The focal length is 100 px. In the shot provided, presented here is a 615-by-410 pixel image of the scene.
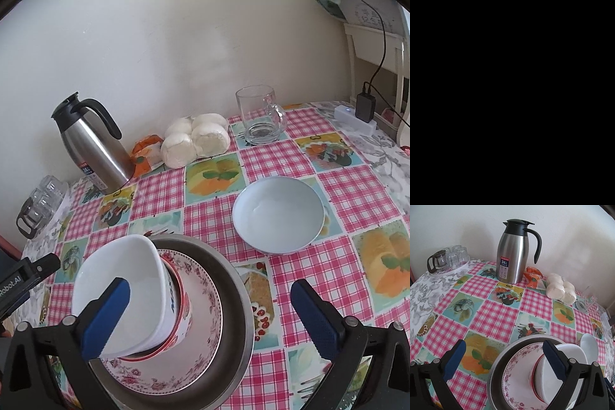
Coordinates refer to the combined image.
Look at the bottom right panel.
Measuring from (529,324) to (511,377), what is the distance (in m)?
0.175

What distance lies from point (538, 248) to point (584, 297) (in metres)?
0.298

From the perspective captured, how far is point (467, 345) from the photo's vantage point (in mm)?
226

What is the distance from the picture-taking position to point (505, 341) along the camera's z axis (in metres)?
0.256

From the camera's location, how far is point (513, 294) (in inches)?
14.71

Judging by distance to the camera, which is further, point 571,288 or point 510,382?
point 571,288

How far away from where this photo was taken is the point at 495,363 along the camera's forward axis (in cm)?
16.4

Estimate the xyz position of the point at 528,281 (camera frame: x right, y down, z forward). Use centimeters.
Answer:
(7.1, -11.2, 41.0)

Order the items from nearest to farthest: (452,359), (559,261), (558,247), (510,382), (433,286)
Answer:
(452,359) → (510,382) → (433,286) → (558,247) → (559,261)

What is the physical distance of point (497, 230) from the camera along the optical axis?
401 mm

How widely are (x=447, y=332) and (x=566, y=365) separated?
0.975 ft

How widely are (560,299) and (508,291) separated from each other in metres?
0.225

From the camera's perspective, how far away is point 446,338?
0.732ft

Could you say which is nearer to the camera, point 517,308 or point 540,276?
point 517,308

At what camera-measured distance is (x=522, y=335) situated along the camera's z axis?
0.275 meters

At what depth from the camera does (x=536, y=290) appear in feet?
1.356

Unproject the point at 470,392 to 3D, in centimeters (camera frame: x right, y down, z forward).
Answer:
(-9.7, 20.3, 14.9)
